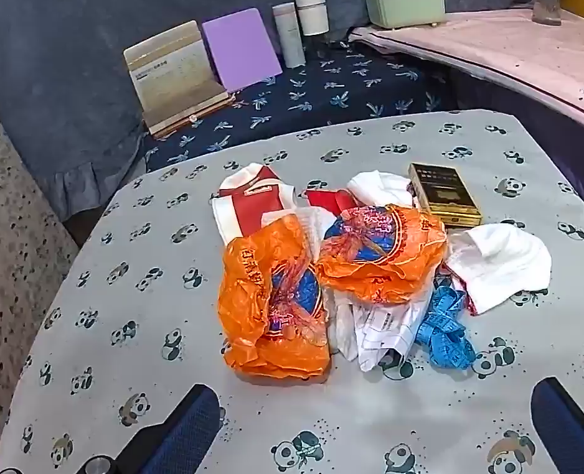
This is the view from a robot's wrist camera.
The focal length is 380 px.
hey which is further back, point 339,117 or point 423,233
Point 339,117

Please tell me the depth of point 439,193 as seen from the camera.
Approximately 353 mm

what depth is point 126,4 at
Approximately 786 mm

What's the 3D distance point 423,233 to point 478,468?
Approximately 179 mm

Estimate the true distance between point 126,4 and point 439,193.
Approximately 920 mm

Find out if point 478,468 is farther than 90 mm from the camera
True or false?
True

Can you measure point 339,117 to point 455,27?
Approximately 450 mm

